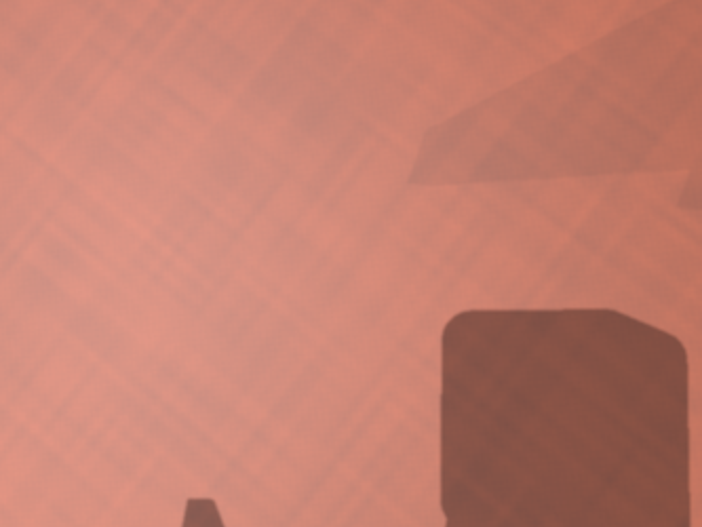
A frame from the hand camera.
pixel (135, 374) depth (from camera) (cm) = 17
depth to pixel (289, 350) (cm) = 18
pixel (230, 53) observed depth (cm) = 18
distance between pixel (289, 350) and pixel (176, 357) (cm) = 2
